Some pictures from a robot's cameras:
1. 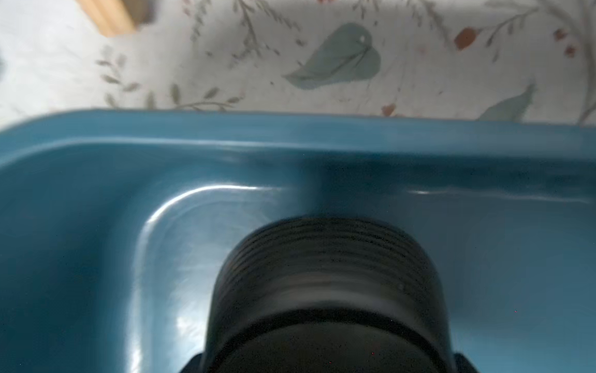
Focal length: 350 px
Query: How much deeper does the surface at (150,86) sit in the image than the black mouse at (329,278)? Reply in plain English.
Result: The gap is 6.0cm.
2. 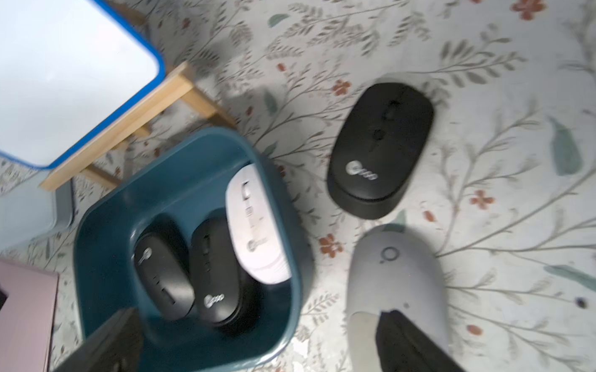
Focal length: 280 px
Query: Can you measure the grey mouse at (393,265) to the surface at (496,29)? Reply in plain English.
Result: About 16.9cm, straight-line.
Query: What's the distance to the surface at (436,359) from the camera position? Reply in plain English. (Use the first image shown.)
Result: 6.8cm.
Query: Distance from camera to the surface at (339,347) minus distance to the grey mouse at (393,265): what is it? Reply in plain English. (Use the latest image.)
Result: The gap is 3.9cm.
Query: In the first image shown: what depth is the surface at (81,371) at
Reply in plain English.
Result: 12.3cm, roughly.
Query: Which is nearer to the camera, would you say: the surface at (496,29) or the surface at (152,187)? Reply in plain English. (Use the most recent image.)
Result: Looks like the surface at (496,29).
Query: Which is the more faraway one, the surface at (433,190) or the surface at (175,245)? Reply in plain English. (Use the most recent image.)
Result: That's the surface at (175,245).
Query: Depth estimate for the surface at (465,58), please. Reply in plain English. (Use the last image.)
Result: The camera is 21.6cm from the surface at (465,58).
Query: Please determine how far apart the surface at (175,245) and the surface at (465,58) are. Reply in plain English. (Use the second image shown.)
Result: Just about 29.6cm.
